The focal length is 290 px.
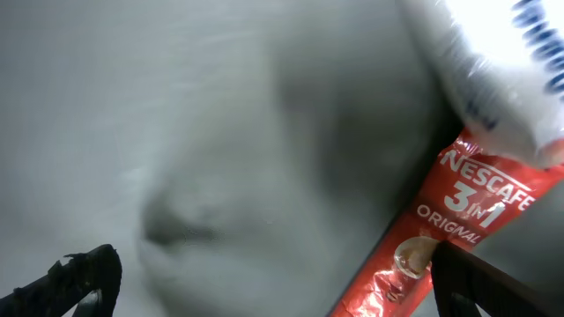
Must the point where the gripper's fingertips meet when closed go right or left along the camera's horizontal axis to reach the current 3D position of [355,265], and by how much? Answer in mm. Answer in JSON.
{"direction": "right", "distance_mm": 30}

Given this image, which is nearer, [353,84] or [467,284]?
[467,284]

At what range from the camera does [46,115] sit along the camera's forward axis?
111 mm

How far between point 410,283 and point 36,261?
0.530ft

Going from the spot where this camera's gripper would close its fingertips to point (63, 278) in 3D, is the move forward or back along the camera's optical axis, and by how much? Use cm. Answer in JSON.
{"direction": "back", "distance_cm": 2.4}

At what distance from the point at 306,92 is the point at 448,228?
64mm

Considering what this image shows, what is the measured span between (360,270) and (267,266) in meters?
0.04

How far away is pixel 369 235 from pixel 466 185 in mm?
39

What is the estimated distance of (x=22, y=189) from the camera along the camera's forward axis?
0.12 meters

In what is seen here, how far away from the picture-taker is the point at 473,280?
7.2 centimetres

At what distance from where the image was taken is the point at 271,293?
12.2cm

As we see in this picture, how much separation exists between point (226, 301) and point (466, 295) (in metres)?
0.09

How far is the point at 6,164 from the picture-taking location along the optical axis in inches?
4.68

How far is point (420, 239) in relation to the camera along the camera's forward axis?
3.68 inches

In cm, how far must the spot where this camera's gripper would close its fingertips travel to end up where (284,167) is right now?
3.2

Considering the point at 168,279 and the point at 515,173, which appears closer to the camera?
the point at 515,173

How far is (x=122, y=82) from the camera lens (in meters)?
0.10

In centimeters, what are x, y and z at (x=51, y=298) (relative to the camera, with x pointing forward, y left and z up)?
(6.5, 5.3, -3.2)

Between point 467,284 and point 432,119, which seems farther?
point 432,119

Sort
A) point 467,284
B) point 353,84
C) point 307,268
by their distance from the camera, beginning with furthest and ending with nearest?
point 307,268, point 353,84, point 467,284

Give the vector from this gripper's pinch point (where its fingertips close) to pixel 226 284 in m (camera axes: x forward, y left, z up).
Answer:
(0.028, 0.023, -0.021)

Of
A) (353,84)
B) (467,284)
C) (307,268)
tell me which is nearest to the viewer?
(467,284)

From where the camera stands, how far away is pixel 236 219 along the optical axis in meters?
0.11

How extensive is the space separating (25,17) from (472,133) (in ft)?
0.52

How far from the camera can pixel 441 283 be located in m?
0.09

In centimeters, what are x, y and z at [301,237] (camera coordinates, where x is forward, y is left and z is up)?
(11.3, -0.7, -3.1)

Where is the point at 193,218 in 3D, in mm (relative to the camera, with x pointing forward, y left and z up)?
(116, 36, -24)
